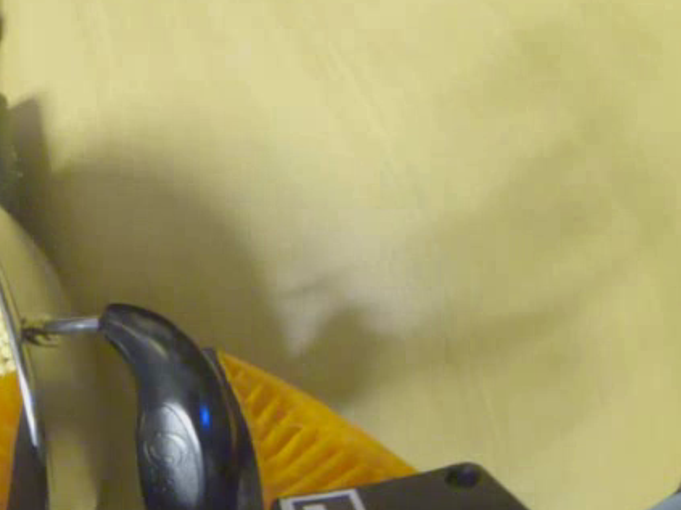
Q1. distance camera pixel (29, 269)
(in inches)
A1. 4.7

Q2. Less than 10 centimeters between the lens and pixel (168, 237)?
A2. no

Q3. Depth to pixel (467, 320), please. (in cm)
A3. 26.9

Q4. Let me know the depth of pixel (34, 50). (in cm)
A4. 32.6

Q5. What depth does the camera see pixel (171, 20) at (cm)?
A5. 31.1

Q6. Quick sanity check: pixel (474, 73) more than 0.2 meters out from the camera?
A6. yes

